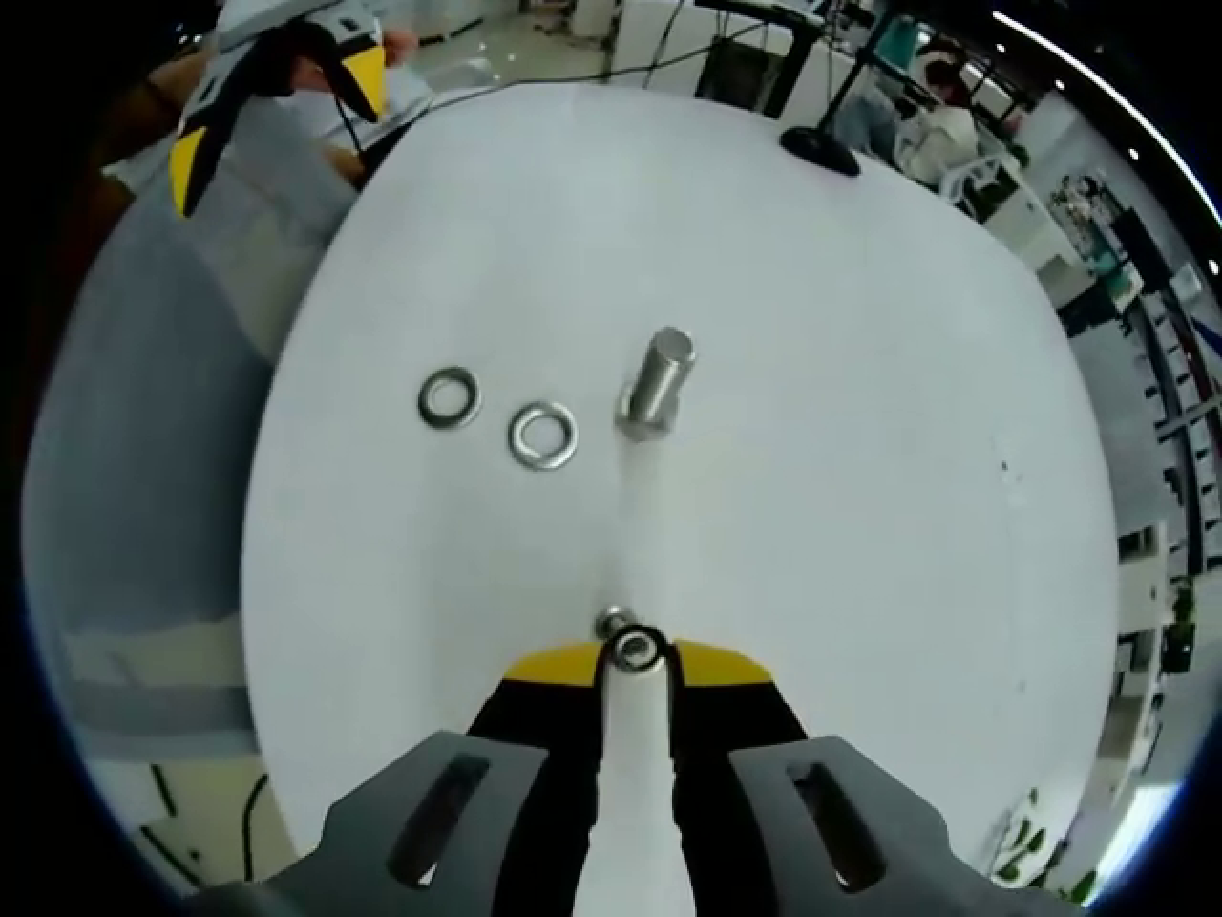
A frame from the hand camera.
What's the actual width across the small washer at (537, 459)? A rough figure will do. 3 cm
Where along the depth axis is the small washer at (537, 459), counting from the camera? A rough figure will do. 20 cm
